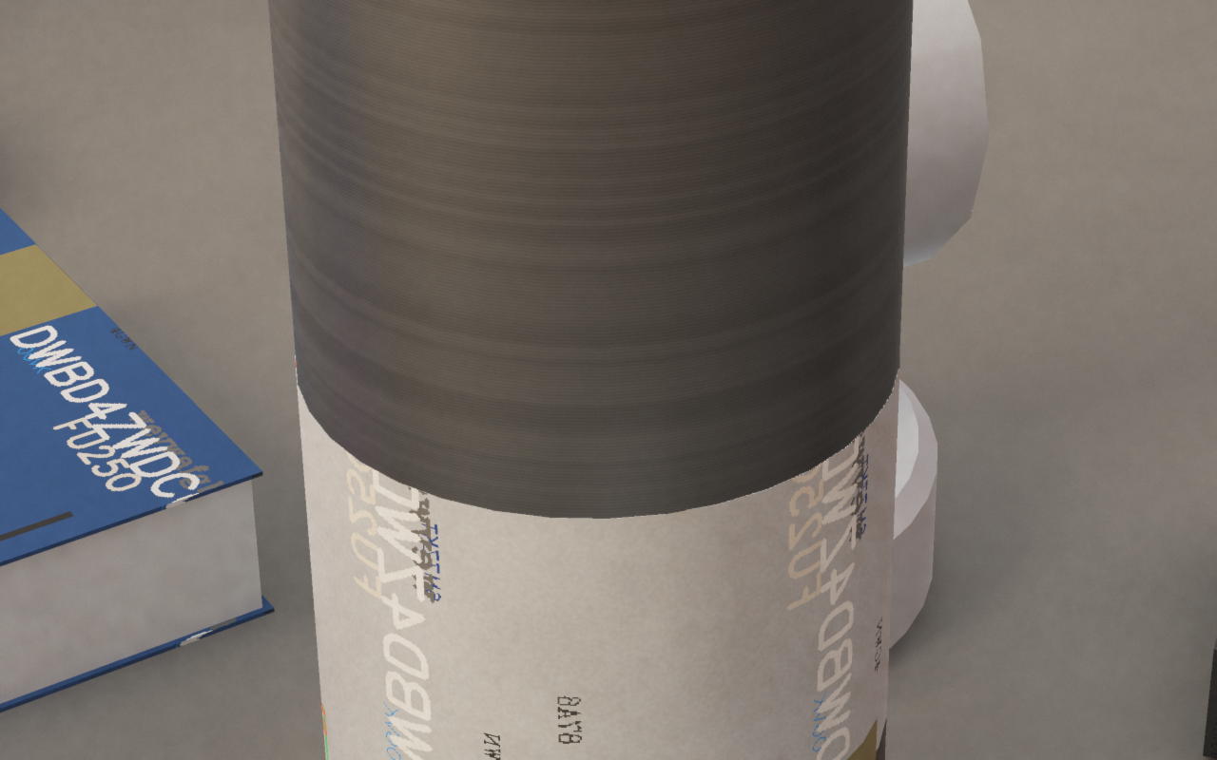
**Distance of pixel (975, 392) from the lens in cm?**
75.6

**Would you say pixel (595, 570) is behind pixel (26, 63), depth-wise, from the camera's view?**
no

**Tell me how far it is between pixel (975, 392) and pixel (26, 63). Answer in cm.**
30.1

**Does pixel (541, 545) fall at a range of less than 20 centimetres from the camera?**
no

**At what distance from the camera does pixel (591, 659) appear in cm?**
45.6

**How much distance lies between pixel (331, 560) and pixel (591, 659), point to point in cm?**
4.4

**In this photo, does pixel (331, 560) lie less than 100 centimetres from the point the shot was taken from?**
yes

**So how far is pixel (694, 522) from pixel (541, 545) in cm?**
2.1

